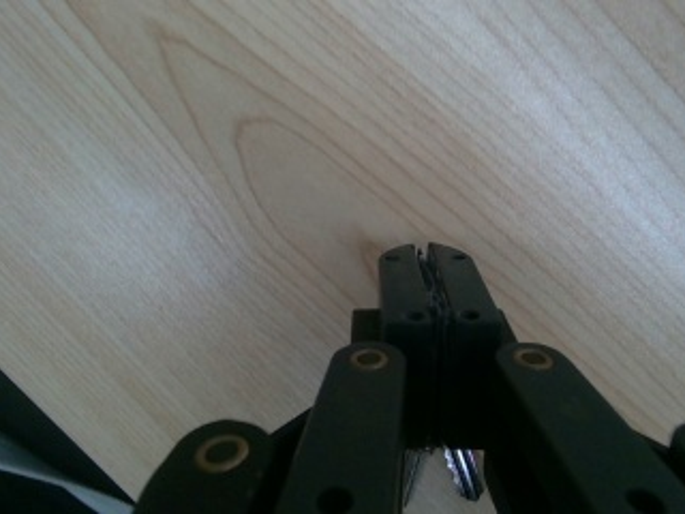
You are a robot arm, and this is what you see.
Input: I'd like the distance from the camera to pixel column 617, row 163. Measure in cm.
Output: Approximately 10.1cm.
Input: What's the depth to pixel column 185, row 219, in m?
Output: Approximately 0.123m.
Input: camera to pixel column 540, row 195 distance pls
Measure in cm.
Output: Approximately 10.6cm.
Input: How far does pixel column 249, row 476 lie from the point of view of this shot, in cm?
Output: Approximately 5.3cm.
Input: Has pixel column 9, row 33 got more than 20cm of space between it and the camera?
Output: No.
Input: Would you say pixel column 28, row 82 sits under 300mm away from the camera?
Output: Yes.
